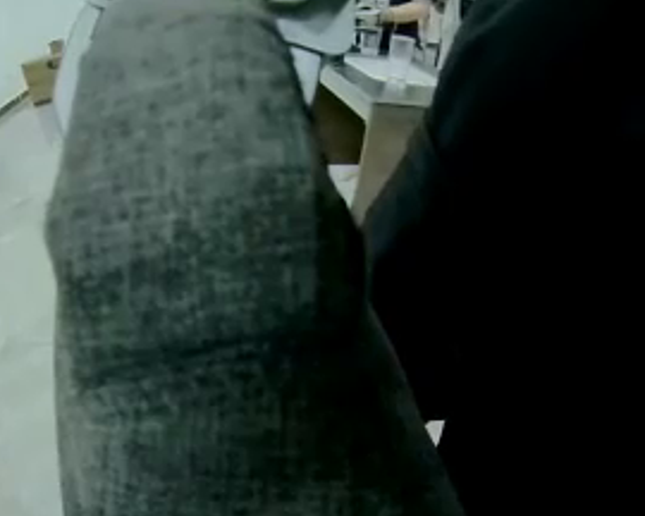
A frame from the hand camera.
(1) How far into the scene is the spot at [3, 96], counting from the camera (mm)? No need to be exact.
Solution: 3075 mm
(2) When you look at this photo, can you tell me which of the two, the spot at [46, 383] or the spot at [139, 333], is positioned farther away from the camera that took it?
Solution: the spot at [46, 383]
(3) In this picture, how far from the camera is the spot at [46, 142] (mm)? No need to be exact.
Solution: 2437 mm
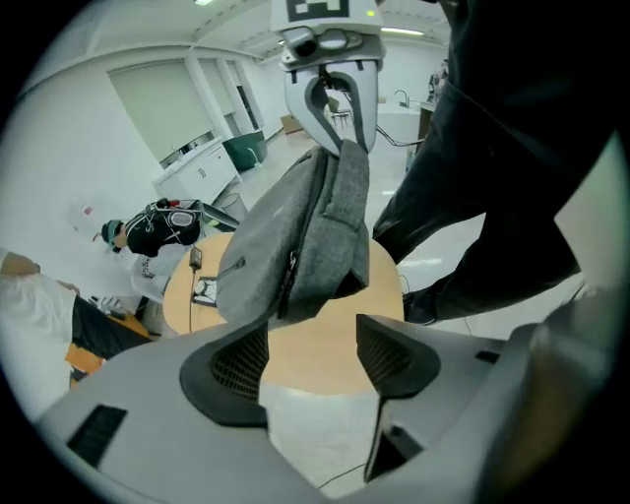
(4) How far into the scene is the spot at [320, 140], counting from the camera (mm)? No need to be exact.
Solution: 132 mm
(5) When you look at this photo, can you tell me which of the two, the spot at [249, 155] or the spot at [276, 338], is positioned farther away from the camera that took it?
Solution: the spot at [249, 155]
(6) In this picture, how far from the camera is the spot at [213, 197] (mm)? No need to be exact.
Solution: 1604 mm
